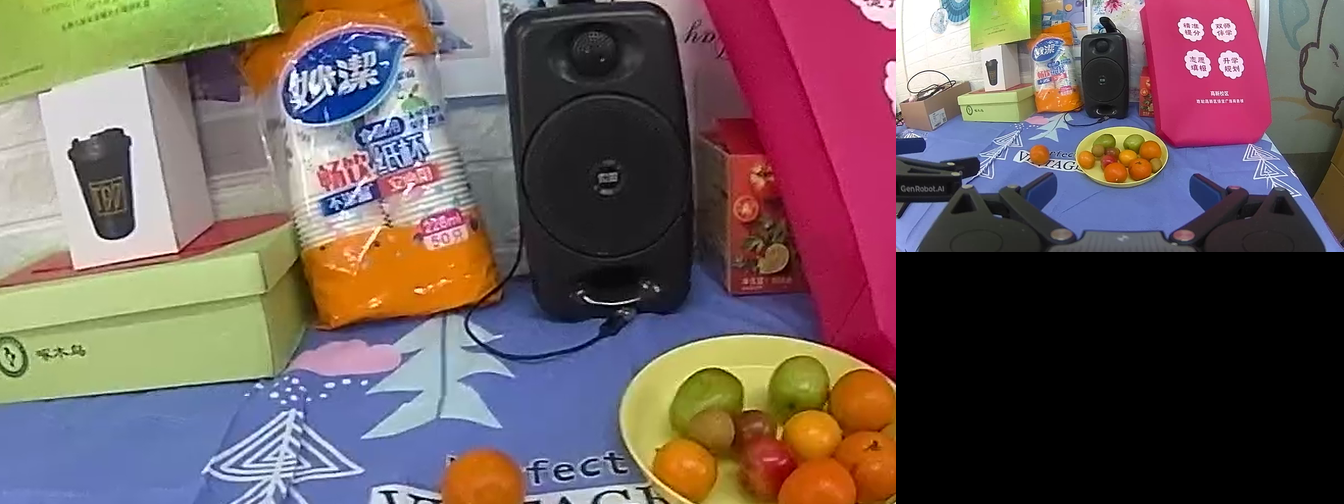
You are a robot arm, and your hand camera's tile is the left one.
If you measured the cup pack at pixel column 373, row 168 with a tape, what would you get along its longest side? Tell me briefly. Looks like 25 cm.
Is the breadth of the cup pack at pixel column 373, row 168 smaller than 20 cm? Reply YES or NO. YES
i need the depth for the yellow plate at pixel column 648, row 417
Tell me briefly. 44 cm from the camera.
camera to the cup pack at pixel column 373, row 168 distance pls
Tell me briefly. Maybe 57 cm.
